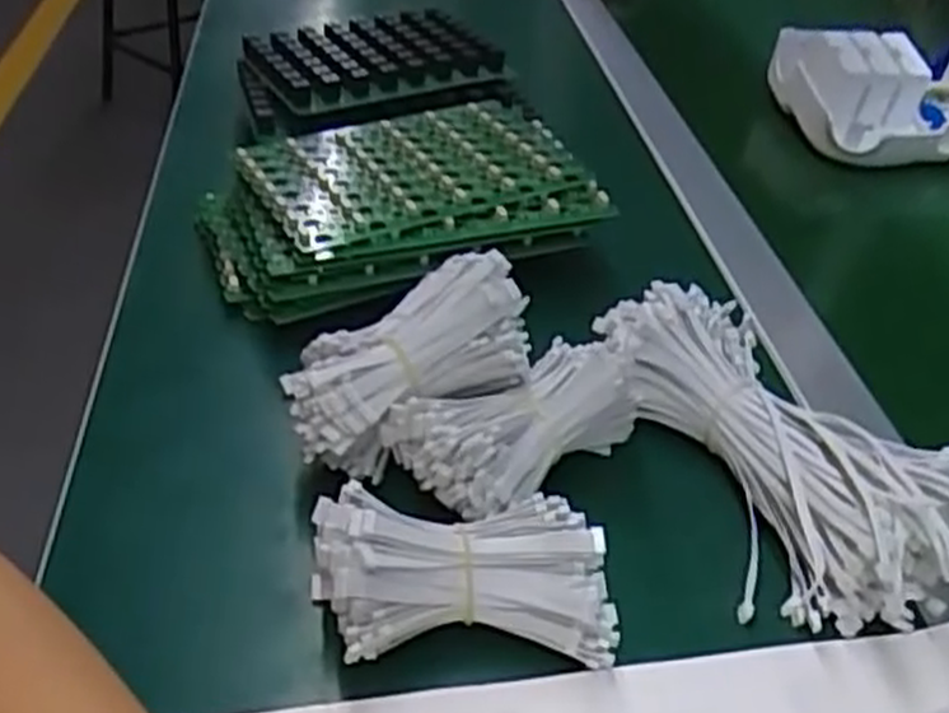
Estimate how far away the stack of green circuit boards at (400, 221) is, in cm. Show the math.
Edge pixels: (213, 268), (587, 168)
Physical span ~ 23.0 cm
Apparent span = sqrt((587 - 213)**2 + (268 - 168)**2) = 387 px
Focal length ~ 1010 px
Depth = focal length * physical span / apparent span = 1010 * 23.0 / 387 = 60.0 cm
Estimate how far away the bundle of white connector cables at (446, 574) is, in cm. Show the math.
Edge pixels: (311, 579), (607, 585)
Physical span ~ 11.1 cm
Apparent span = sqrt((607 - 311)**2 + (585 - 579)**2) = 296 px
Depth = focal length * physical span / apparent span = 1010 * 11.1 / 296 = 37.9 cm
